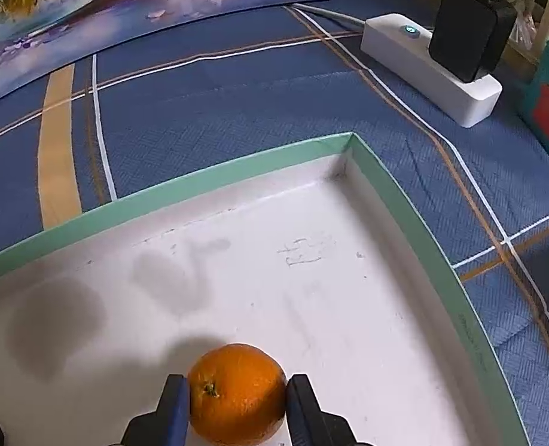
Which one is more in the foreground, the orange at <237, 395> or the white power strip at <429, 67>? orange
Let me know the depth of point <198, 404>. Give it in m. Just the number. 0.106
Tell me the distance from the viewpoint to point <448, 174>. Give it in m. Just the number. 0.204
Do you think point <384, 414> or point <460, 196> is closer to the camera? point <384, 414>
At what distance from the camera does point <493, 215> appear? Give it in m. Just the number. 0.192
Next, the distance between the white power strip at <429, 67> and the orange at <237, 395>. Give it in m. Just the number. 0.250
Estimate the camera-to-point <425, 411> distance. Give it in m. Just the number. 0.133
